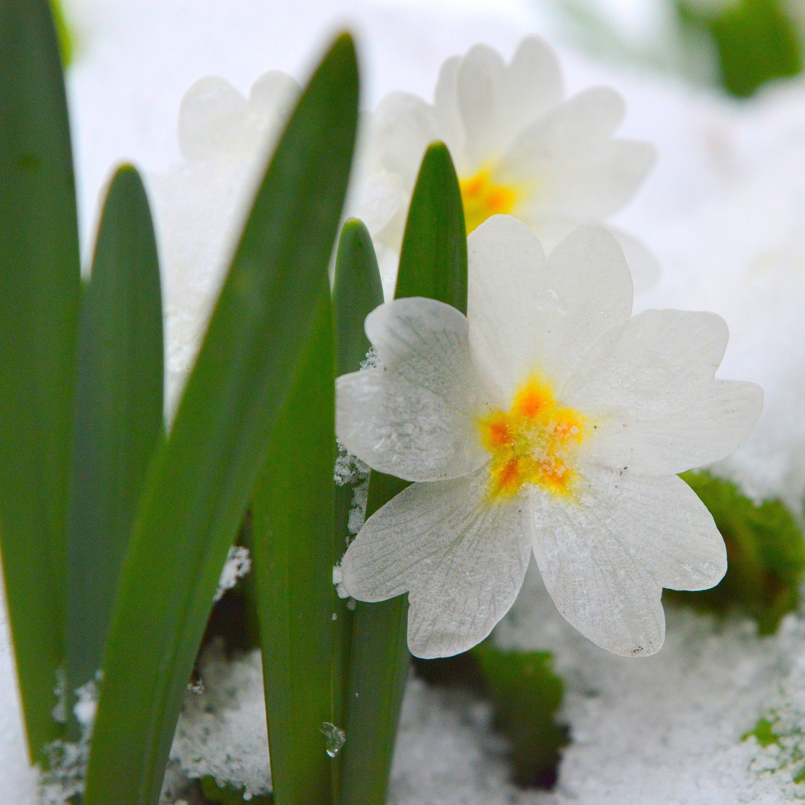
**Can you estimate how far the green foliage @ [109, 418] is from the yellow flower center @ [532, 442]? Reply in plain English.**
approx 3.2 centimetres

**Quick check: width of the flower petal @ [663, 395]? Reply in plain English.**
roughly 1.2 centimetres

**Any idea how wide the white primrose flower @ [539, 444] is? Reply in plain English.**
That'd be about 3.3 centimetres.

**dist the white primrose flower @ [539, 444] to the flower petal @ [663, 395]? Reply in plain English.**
It's about 1.0 centimetres.

